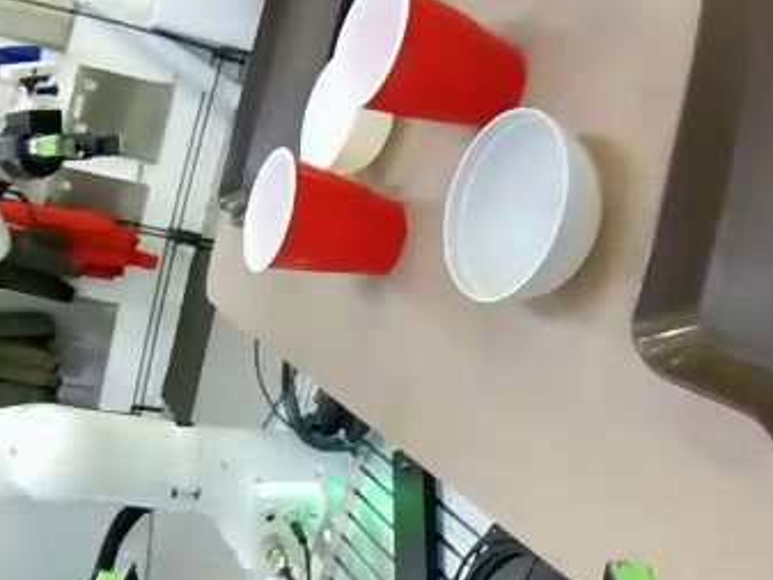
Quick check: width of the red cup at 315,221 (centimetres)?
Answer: 7.5 cm
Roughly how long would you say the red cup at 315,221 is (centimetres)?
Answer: 13.0 cm
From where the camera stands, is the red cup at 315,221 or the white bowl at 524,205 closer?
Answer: the white bowl
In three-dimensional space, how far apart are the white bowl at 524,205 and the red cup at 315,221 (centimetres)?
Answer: 17.4 cm
